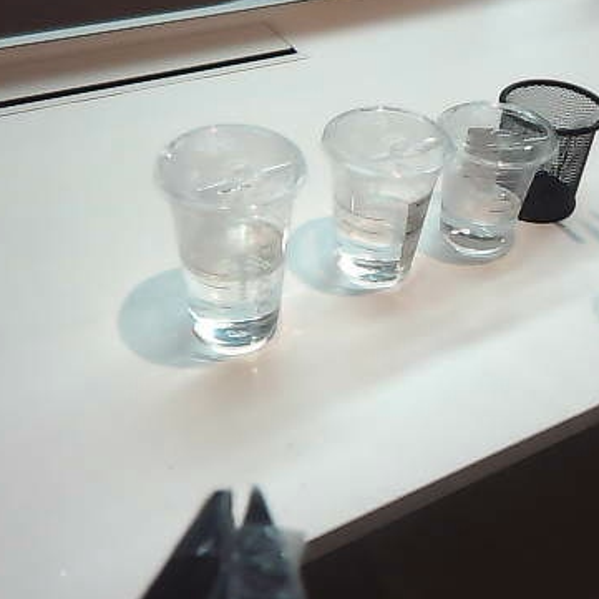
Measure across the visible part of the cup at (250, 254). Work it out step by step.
Actual size ≈ 15.9 cm
Edges: (219, 125), (270, 336)
Size in pixels = √((270 − 219)² + (336 − 125)²) = 217 px
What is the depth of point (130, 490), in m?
0.46
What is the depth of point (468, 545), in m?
1.15
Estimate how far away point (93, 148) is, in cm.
74.8
